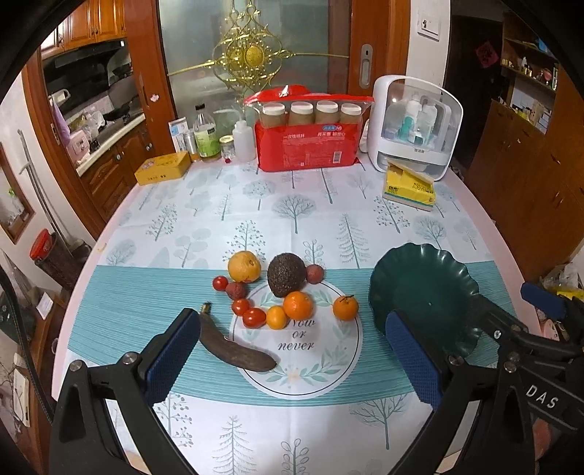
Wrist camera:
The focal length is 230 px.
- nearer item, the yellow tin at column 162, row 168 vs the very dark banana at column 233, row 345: the very dark banana
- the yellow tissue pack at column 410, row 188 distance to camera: 46cm
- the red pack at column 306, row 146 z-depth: 53cm
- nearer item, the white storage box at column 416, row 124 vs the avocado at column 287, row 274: the avocado
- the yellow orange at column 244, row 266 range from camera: 34cm
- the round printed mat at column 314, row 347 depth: 30cm
